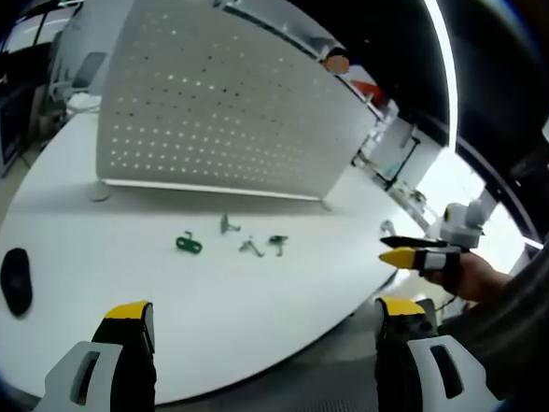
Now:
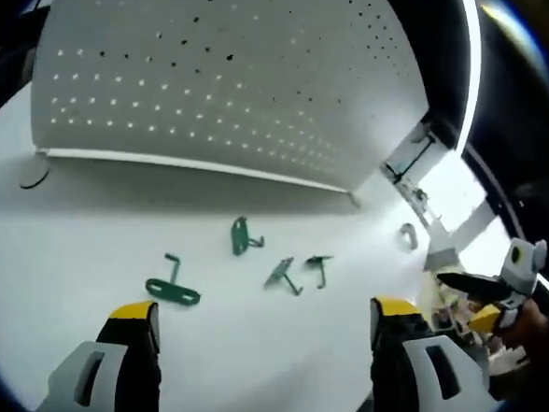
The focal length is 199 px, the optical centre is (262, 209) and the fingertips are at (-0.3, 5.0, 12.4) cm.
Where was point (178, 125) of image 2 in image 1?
[191, 157]
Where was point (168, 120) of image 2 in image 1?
[185, 154]
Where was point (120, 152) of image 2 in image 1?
[153, 181]
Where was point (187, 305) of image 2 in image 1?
[194, 253]
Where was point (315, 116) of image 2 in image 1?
[285, 139]
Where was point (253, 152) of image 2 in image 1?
[241, 174]
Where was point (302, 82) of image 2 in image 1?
[273, 112]
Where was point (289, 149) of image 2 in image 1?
[268, 168]
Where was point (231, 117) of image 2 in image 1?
[225, 147]
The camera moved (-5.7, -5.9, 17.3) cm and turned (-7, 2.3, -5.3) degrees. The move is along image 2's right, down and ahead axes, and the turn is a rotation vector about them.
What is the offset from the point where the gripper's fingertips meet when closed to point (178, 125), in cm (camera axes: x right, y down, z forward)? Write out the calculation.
Match in image 1: (191, 157)
Lens distortion: too large to triangulate
Depth by eye ≈ 20.2 cm
Right of the camera ≈ -9.7 cm
Down from the camera ≈ -9.8 cm
Offset = (right, down, depth) - fingertips = (-9.7, -9.8, 20.2) - (-0.3, 5.0, 12.4) = (-9.4, -14.8, 7.8) cm
If I closed now, would that point be between the fingertips? no
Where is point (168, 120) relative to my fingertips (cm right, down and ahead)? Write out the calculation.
Match in image 1: (185, 154)
Lens distortion: too large to triangulate
Depth by eye ≈ 19.0 cm
Right of the camera ≈ -10.6 cm
Down from the camera ≈ -10.1 cm
Offset = (right, down, depth) - fingertips = (-10.6, -10.1, 19.0) - (-0.3, 5.0, 12.4) = (-10.3, -15.1, 6.6) cm
If I closed now, would that point be between the fingertips? no
